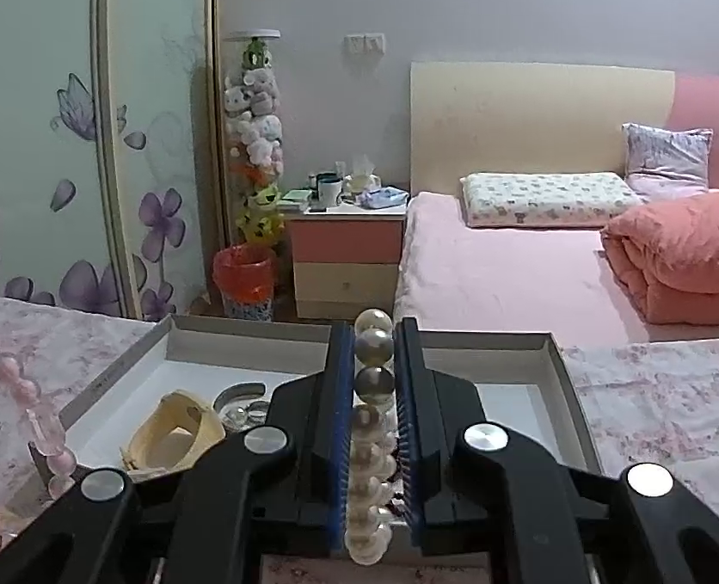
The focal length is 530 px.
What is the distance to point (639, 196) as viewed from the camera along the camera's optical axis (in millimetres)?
1765

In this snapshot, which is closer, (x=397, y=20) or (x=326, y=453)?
(x=326, y=453)

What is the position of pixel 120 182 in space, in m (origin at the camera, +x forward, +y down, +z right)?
(1.571, -0.329, -0.776)

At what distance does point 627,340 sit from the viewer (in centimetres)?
104.2

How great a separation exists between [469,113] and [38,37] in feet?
5.333

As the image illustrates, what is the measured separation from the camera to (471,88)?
6.614 feet

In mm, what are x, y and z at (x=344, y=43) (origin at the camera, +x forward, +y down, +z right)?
(2074, -1045, -69)

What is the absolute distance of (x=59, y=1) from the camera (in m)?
1.147

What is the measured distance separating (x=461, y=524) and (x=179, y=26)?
216.7cm

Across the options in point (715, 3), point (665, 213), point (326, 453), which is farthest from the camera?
point (715, 3)

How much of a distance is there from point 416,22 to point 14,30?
62.26 inches

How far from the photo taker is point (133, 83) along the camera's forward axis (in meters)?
1.573

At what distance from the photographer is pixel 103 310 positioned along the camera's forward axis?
1.570 meters

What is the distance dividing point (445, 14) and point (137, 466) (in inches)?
84.84

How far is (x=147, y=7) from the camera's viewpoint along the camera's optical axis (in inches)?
61.90

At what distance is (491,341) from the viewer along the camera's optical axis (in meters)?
0.412

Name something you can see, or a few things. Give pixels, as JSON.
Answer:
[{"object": "cream bangle", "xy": [169, 431]}]

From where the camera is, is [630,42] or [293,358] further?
[630,42]
